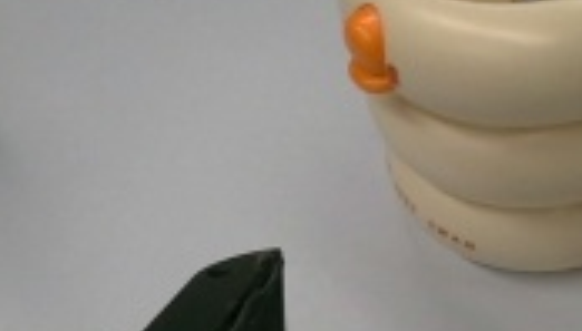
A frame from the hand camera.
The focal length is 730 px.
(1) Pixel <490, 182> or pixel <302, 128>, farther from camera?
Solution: pixel <302, 128>
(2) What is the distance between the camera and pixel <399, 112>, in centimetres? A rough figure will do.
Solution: about 20 centimeters
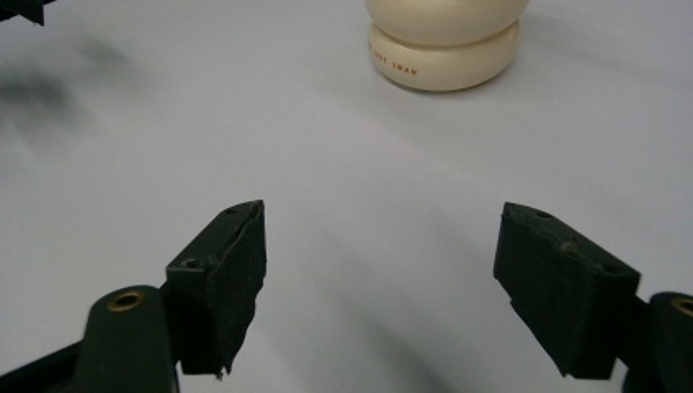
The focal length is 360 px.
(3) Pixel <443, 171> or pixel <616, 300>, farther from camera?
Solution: pixel <443, 171>
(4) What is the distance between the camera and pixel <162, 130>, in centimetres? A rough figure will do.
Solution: about 26 centimeters
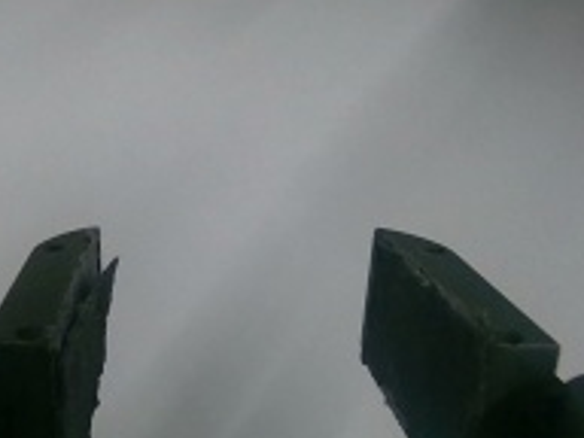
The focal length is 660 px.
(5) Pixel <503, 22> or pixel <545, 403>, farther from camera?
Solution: pixel <503, 22>
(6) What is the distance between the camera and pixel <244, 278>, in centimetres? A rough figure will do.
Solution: about 19 centimeters
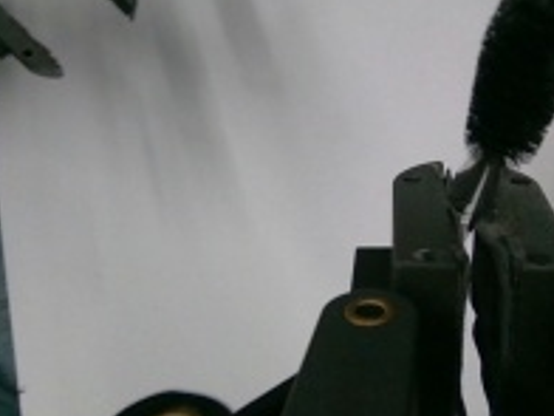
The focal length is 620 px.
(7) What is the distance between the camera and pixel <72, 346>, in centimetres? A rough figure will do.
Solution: about 32 centimeters
